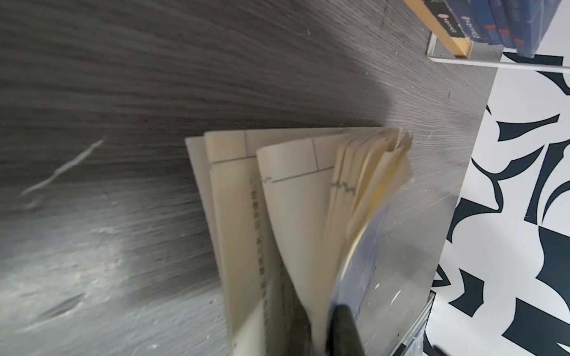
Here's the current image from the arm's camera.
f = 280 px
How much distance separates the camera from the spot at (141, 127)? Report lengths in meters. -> Close to 0.102m.
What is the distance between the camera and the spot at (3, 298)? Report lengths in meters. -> 0.093m from the camera.
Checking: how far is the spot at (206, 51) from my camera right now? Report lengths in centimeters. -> It's about 10.8cm away.
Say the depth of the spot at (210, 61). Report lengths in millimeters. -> Estimated at 110mm.
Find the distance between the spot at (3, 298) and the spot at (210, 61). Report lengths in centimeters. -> Approximately 9.3cm.
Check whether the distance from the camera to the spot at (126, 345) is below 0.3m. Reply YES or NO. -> YES.
